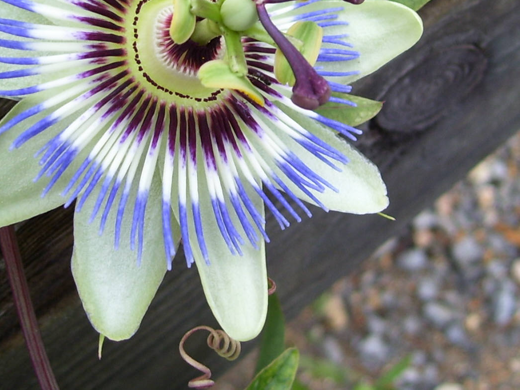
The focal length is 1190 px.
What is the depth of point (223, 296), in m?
0.189
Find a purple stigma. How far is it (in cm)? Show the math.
Position in the image: (300, 66)
Edge pixels: (258, 4), (320, 104)
Size in pixels = √((320 − 258)² + (104 − 4)²) = 118 px
True size ≈ 1.7 cm
Depth = focal length × true size ÷ size in pixels = 1190 × 1.7 ÷ 118 = 17.1 cm
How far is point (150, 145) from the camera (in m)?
0.191
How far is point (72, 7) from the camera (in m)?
0.189
